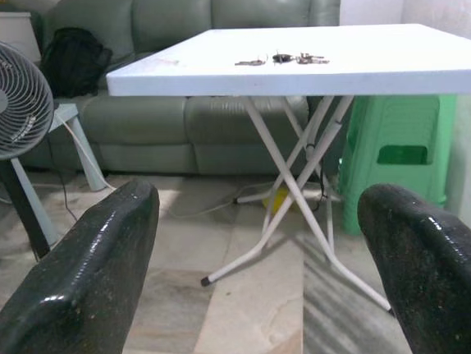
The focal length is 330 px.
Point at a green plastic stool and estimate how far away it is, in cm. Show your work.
Position in the image: (400, 135)
Edge pixels: (342, 158), (446, 169)
Apparent span = √((446 - 342)² + (169 - 158)²) = 105 px
Actual span ≈ 36.2 cm
Depth = focal length × actual span / apparent span = 330 × 36.2 / 105 = 113.8 cm
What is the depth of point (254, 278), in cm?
111.0
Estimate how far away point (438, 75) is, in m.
0.54
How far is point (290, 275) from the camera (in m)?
1.11
